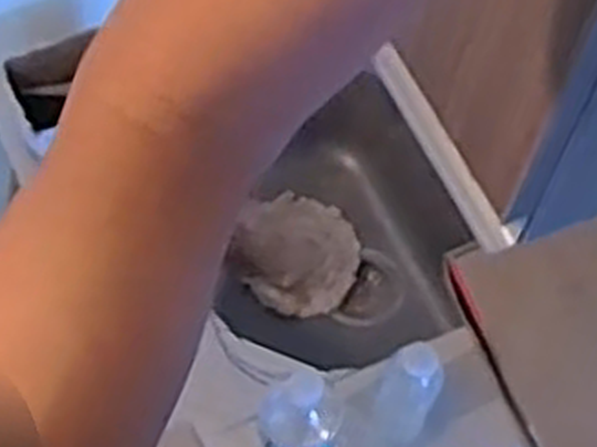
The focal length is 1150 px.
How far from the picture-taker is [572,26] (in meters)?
0.50

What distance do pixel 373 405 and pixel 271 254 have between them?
1.184 feet

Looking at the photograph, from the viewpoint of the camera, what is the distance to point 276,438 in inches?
43.73

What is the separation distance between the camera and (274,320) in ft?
4.95

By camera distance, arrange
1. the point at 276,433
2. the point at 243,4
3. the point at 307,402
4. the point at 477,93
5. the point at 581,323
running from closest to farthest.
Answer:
the point at 243,4 < the point at 477,93 < the point at 307,402 < the point at 276,433 < the point at 581,323

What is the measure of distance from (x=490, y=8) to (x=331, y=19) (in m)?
0.25

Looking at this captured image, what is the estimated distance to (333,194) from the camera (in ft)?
5.28

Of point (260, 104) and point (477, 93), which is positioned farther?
point (477, 93)

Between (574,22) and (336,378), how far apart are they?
2.632 feet

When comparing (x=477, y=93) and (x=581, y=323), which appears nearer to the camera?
(x=477, y=93)

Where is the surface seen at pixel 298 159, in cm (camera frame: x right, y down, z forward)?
(0.0, -8.8, 159.3)

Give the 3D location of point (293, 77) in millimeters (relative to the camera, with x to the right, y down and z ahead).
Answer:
(-2, -41, 326)

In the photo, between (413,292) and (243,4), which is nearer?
(243,4)

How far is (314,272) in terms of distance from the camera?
1.53 metres

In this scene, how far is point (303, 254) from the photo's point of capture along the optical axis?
1538mm

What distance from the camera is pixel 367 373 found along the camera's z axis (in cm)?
124.7

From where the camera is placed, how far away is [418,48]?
664mm

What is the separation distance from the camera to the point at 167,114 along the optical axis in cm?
32.6

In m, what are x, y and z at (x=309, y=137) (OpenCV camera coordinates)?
(0.015, -0.118, 1.584)

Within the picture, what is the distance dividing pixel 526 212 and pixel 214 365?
2.259 ft

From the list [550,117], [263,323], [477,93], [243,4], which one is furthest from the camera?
[263,323]

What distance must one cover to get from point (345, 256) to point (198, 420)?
378 millimetres

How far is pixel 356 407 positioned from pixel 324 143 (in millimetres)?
469
